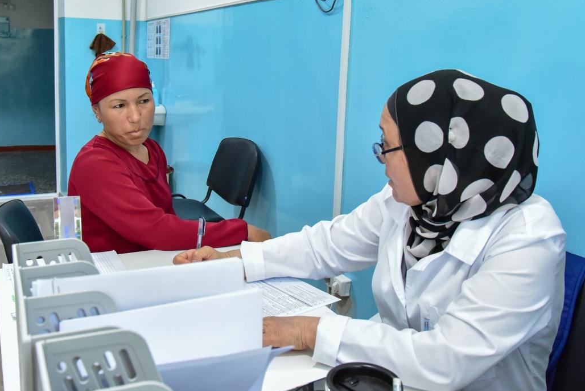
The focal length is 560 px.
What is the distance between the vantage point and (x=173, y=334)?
2.23 ft

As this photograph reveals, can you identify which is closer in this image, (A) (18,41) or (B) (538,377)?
(B) (538,377)

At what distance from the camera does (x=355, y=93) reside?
211 cm

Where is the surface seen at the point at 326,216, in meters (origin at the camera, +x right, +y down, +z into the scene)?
(0.15, 0.09, 2.34)

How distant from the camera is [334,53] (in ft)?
7.28

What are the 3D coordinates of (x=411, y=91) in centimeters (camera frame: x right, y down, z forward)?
(25, -22, 115)

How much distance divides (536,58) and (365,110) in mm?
739

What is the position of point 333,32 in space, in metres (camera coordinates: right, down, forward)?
(0.16, -0.65, 2.21)

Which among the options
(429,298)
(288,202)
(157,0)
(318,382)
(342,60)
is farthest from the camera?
(157,0)

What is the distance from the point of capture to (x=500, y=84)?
1524mm

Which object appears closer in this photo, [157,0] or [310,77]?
[310,77]

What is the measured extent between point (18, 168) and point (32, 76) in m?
1.27

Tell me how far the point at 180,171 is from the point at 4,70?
12.9 feet

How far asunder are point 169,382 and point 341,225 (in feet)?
3.30

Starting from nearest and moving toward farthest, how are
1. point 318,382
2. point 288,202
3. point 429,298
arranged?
1. point 318,382
2. point 429,298
3. point 288,202

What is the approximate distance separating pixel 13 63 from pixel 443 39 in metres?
6.33

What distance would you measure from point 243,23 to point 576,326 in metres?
2.21

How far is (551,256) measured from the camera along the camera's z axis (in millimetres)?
1070

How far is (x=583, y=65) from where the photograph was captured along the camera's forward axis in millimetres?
1305

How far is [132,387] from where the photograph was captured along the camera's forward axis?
0.50m

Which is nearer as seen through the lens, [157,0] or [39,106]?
[157,0]

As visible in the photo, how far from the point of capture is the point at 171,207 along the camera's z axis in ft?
6.76

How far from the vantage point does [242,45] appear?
2909 mm
